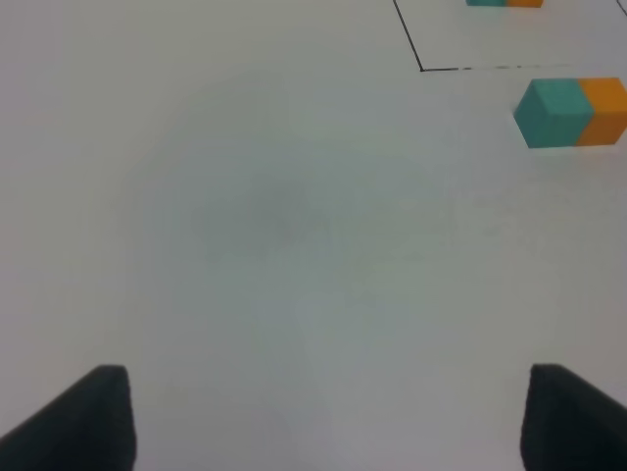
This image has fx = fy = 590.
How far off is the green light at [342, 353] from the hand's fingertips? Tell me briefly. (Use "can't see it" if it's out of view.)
can't see it

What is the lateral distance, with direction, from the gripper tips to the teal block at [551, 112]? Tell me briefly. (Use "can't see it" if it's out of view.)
I'd say 180 mm right.

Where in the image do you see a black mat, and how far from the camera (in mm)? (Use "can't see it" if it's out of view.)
can't see it

